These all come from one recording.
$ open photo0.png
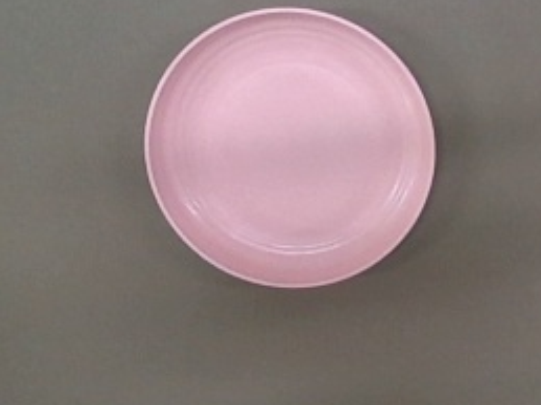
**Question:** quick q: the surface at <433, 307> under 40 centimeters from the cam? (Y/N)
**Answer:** N.

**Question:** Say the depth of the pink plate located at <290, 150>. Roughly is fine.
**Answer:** 59 centimeters.

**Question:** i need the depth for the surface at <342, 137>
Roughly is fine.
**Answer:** 58 centimeters.

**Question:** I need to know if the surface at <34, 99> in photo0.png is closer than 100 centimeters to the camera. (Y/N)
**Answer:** Y.

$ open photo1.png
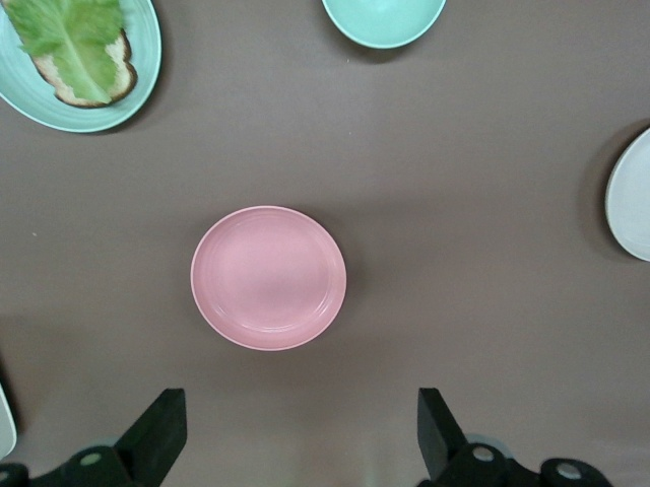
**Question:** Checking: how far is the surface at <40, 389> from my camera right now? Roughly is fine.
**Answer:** 56 centimeters.

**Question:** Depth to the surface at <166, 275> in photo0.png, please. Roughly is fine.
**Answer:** 63 centimeters.

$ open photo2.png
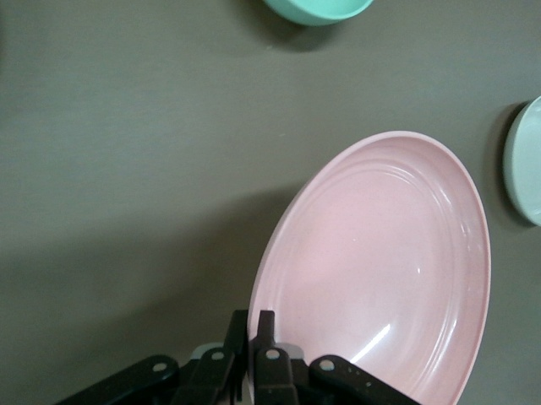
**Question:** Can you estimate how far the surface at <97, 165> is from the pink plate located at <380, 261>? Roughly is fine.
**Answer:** 22 centimeters.

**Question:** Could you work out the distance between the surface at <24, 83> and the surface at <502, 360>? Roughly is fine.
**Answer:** 67 centimeters.

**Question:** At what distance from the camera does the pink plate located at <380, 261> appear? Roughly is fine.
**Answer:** 20 centimeters.

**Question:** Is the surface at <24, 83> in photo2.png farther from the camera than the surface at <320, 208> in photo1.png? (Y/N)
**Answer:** N.

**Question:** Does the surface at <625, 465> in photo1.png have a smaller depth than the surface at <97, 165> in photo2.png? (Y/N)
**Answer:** N.

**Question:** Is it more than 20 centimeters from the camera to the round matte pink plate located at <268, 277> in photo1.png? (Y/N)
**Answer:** Y.

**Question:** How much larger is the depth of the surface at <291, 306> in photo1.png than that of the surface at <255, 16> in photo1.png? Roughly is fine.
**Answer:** 10 centimeters.

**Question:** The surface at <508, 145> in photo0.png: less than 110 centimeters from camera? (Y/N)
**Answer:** Y.

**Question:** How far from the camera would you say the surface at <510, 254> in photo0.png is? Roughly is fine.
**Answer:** 59 centimeters.

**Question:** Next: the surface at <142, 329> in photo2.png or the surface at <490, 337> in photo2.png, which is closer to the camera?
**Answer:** The surface at <142, 329> in photo2.png.

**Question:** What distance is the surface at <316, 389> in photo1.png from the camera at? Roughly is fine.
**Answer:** 58 centimeters.

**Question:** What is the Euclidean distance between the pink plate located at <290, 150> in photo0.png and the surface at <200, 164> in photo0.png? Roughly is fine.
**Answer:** 7 centimeters.

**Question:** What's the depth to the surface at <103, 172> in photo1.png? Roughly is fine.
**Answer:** 48 centimeters.

